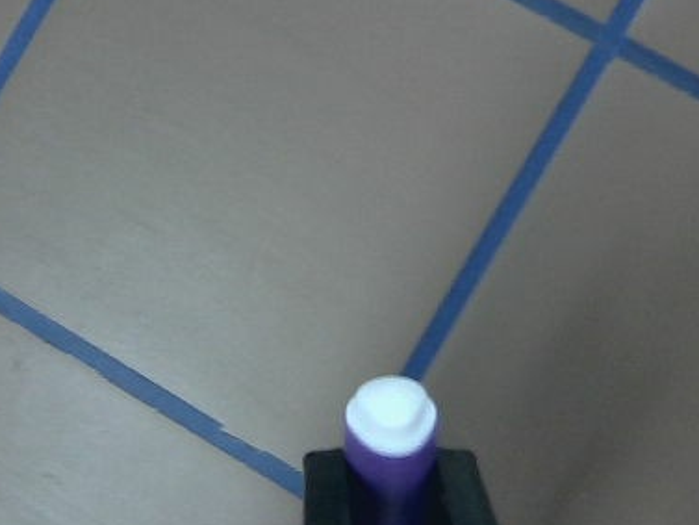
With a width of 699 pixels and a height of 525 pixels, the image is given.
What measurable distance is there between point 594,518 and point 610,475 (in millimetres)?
20

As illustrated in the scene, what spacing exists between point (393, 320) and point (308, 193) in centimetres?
6.9

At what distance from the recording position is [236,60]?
39.3 centimetres

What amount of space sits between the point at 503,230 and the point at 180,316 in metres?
0.151

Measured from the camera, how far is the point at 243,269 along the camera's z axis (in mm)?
392

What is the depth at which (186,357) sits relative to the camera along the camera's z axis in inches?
15.49

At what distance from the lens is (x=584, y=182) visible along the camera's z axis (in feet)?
1.264

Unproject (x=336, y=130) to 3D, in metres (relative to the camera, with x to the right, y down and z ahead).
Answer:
(-0.006, -0.060, 0.391)

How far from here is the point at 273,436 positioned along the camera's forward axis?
1.284 ft

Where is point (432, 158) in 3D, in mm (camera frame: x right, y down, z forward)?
(38, -47, 389)

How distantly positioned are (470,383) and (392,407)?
24.5cm

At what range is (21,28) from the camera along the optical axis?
0.398 m

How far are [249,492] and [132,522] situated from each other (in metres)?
0.055

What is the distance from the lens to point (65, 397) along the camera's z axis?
396mm

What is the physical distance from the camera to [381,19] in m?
0.390

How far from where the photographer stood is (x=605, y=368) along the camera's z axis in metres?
0.385

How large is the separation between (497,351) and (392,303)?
51mm

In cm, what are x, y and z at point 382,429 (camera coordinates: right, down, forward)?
(0.5, 2.8, 14.6)
